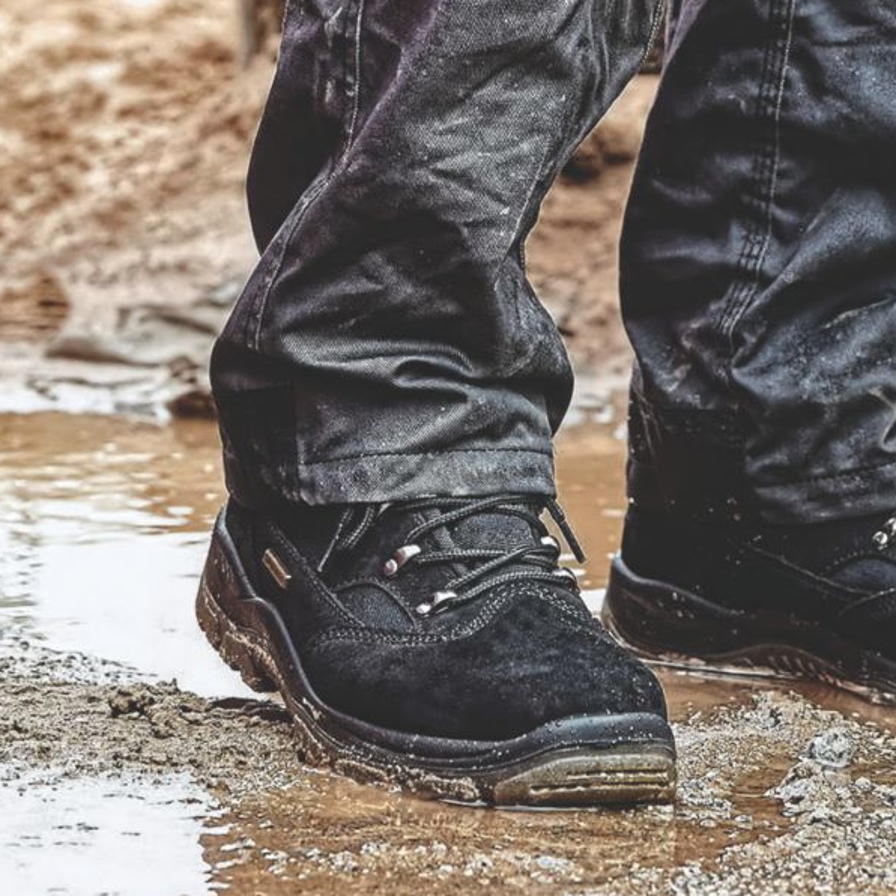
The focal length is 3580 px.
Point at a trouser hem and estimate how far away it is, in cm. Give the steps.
Location: (393, 475)
Edge pixels: (227, 481), (552, 469)
Apparent size = sqrt((552 - 227)^2 + (481 - 469)^2) = 325 px
True size ≈ 13.9 cm
Depth = focal length * true size / apparent size = 3580 * 13.9 / 325 = 153.1 cm
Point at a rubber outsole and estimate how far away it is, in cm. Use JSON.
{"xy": [890, 681], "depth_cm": 165.4}
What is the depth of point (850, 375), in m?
1.66
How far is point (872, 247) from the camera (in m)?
1.67
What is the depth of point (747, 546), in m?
1.69
